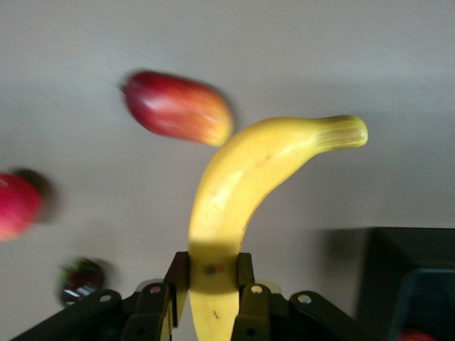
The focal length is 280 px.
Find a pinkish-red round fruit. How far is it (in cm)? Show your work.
Location: (14, 206)
Opposite edges: (21, 177), (21, 232)
Size in pixels = 232 - 177 = 55 px
True size ≈ 6.6 cm
Depth = focal length * true size / size in pixels = 280 * 6.6 / 55 = 33.6 cm
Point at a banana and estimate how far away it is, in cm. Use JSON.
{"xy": [234, 185], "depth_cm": 14.3}
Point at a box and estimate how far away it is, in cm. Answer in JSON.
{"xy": [409, 278], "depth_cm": 28.1}
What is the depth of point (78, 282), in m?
0.356
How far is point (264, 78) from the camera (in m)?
0.316
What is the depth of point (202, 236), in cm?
14.9
